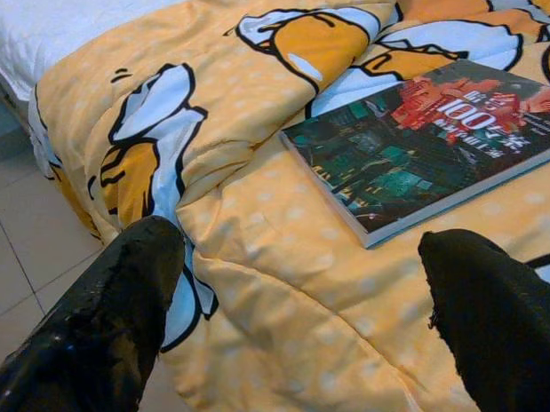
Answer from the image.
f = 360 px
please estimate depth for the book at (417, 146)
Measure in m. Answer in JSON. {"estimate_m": 0.275}
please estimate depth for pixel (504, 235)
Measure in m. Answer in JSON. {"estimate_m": 0.216}
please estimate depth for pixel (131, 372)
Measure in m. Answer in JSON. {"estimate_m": 0.069}
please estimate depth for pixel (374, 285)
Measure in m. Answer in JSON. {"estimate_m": 0.219}
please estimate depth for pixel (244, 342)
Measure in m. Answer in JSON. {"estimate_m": 0.271}
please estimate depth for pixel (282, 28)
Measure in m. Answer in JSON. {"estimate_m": 0.387}
